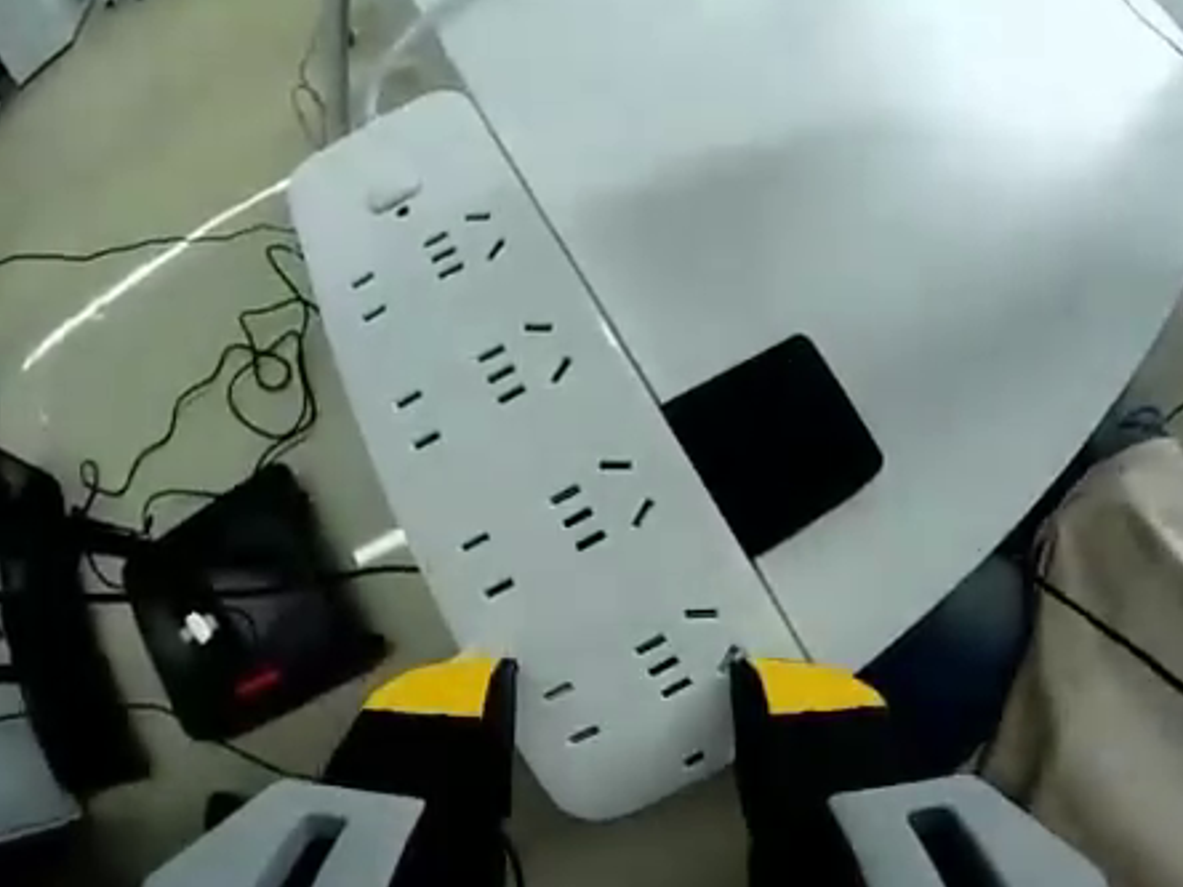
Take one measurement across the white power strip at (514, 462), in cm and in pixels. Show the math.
Actual size ≈ 7.1 cm
Opposite edges: (403, 528), (644, 386)
Apparent size = √((644 - 403)² + (528 - 386)²) = 280 px
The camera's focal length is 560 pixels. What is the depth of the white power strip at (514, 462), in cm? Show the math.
Depth = focal length × actual size / apparent size = 560 × 7.1 / 280 = 14.2 cm
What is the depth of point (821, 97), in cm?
21.1
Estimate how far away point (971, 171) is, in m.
0.207
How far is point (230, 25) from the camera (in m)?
1.302
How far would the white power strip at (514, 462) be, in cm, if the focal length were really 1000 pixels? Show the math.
Depth = focal length × actual size / apparent size = 1000 × 7.1 / 280 = 25.4 cm
